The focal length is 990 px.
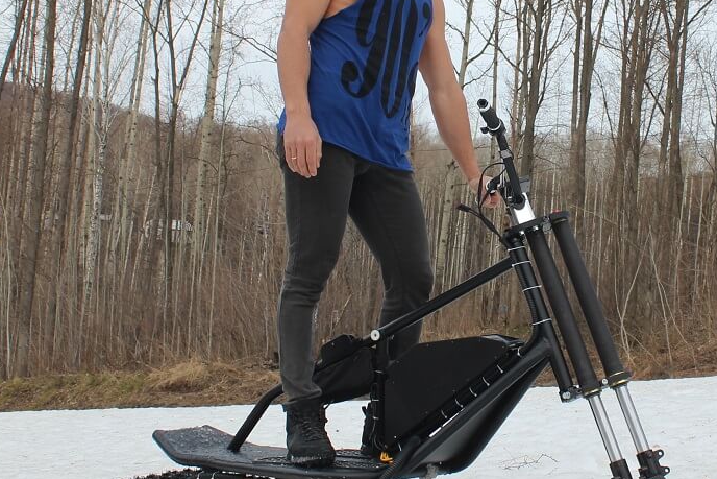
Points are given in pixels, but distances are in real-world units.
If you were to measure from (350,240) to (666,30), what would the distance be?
5.30 metres

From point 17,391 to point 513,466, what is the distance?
772 centimetres

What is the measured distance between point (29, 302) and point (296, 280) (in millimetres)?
9479

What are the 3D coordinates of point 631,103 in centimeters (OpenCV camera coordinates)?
(330, -164, 1174)

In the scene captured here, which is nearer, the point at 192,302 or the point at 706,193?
the point at 192,302

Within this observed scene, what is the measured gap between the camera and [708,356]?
30.1 feet

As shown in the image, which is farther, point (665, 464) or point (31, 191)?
point (31, 191)

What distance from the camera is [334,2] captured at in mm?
2778

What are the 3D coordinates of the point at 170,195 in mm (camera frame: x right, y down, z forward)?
(-2803, -670, 15385)

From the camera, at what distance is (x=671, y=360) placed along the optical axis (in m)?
9.24

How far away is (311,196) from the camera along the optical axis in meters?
2.77

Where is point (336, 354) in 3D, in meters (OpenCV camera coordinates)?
(-0.06, 0.32, 2.84)

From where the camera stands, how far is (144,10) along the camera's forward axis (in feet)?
68.2

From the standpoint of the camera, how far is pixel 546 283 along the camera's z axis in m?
2.59

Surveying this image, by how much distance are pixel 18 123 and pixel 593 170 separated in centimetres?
1169

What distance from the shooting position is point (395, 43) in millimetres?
2850

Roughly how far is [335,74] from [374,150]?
0.24m

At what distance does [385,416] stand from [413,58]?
104 centimetres

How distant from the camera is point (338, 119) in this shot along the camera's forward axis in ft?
9.06

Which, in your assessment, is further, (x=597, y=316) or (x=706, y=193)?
(x=706, y=193)

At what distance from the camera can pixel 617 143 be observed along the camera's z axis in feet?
38.7

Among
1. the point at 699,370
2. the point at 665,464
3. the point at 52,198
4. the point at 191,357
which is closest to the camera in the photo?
the point at 665,464

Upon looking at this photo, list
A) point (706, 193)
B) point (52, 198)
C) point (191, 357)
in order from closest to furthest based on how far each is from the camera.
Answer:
point (191, 357) < point (52, 198) < point (706, 193)
